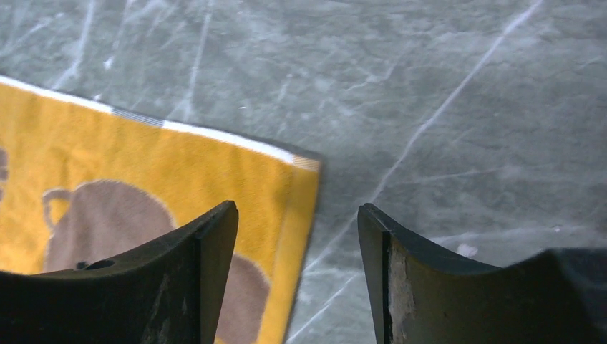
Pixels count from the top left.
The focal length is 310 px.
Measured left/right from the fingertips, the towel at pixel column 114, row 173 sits 5.2 inches to the left.
